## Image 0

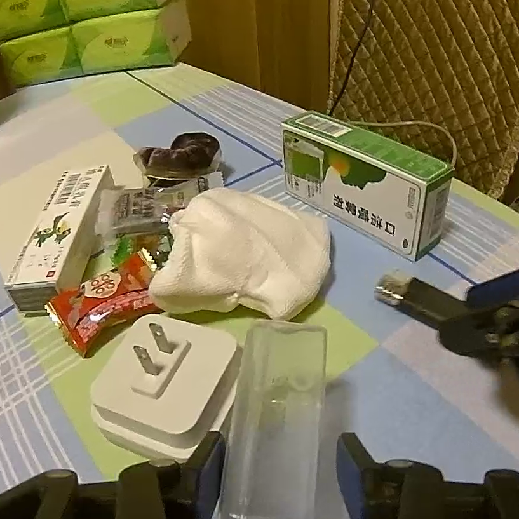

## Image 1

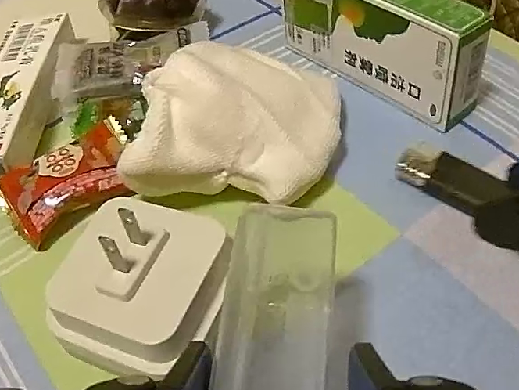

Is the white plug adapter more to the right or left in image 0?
Left.
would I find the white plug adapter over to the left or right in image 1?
Left.
